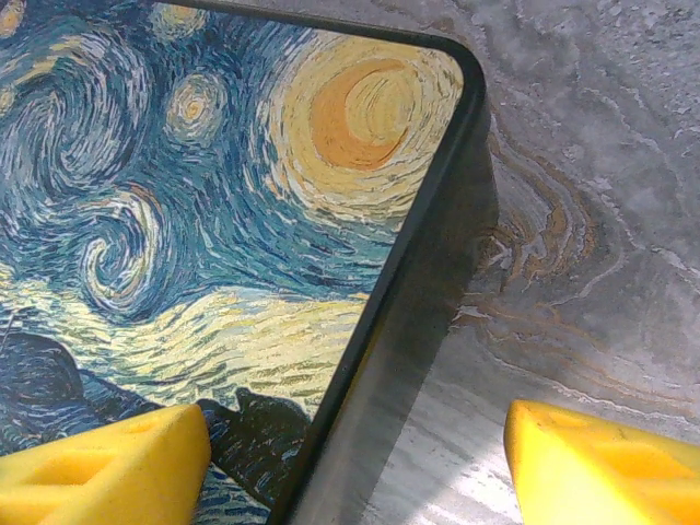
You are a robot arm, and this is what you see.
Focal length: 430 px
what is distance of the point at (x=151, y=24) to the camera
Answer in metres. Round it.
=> 0.13 m or so.
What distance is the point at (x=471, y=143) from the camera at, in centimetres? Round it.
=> Estimated at 9 cm.
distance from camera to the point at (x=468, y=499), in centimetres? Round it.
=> 15 cm, roughly.
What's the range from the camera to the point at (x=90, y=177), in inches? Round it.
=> 5 in, roughly.
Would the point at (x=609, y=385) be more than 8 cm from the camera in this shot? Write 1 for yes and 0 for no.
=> 1
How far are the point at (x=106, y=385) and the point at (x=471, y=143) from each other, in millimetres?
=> I get 108 mm.
